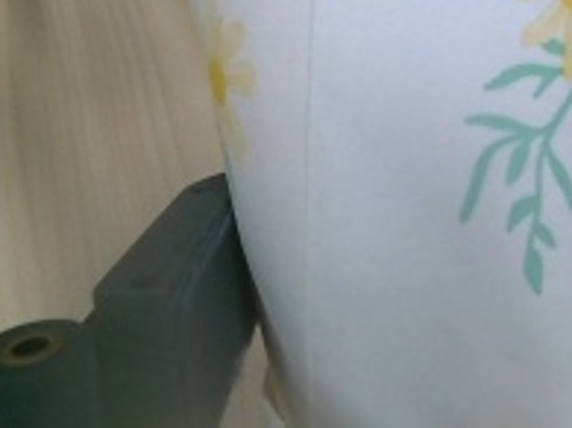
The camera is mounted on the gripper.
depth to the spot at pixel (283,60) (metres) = 0.06
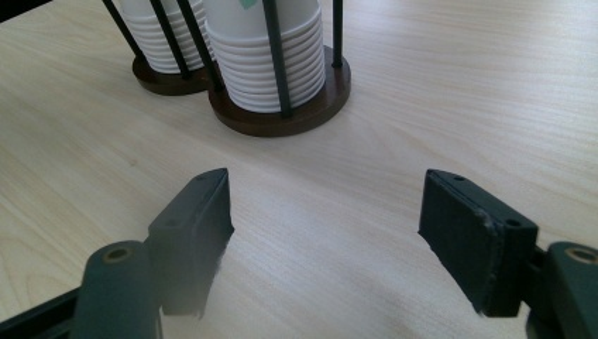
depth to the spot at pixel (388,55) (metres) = 0.25
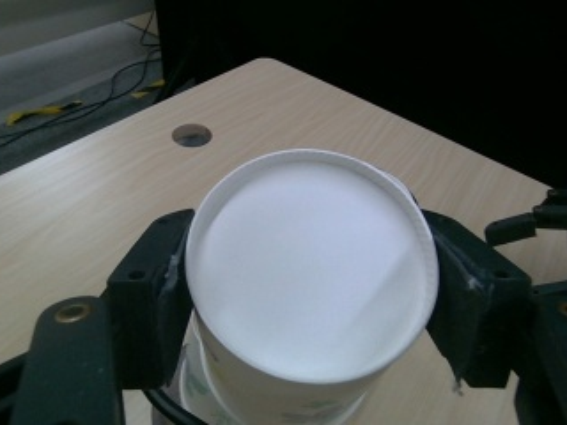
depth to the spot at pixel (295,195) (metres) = 0.09
